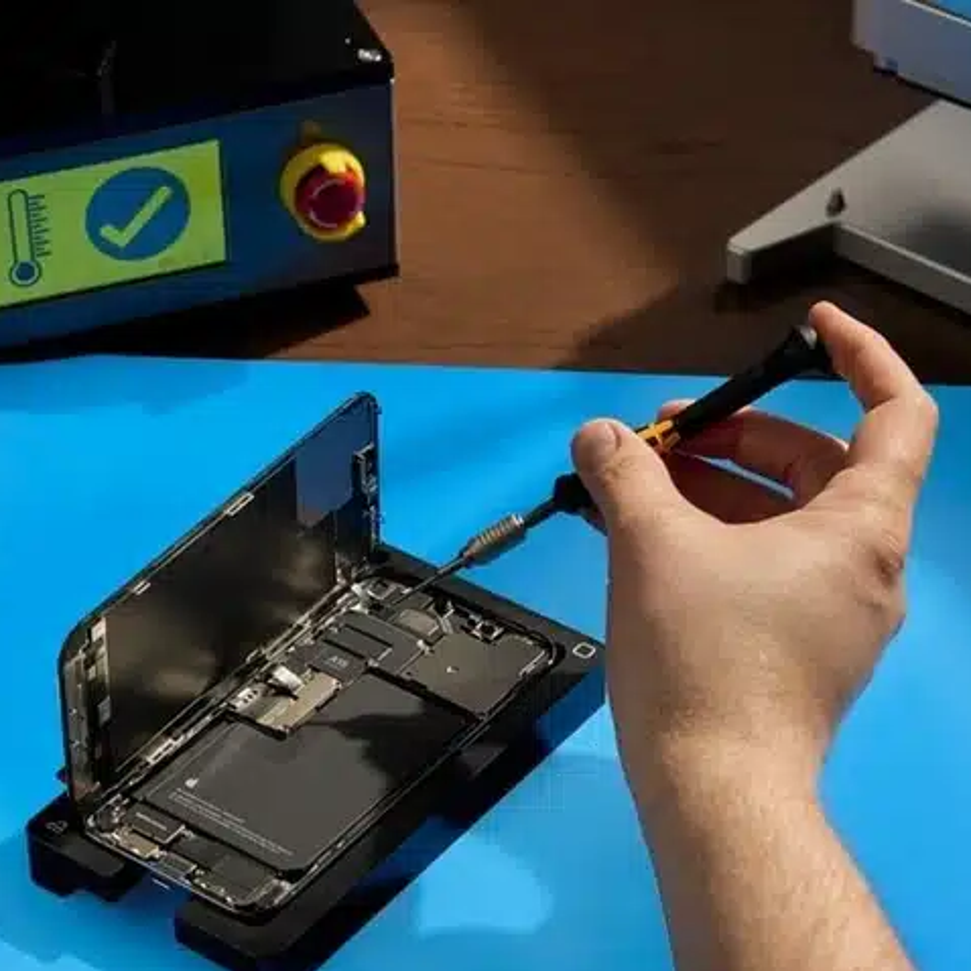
Operator: Quick one: depth of the disassembled smartphone at pixel 297,718 in cm?
Robot: 95.3 cm
Operator: How far is the spot at 431,137 from me, looking through this camera in cm?
Robot: 119.7 cm
Operator: Along the viewing direction, how far away is the screwdriver at pixel 659,435 in cm?
Robot: 98.1 cm
Operator: What's the camera's distance to the spot at 321,474 in cm?
Robot: 96.8 cm
Operator: Is the spot at 439,208 less than 300 cm away from where the picture was taken?
Robot: yes
Operator: Estimate depth: the spot at 783,557. I need it in cm.
Robot: 89.9 cm
Operator: Length of the straight line joining the disassembled smartphone at pixel 297,718 and the spot at 431,137 in cm?
Robot: 30.7 cm
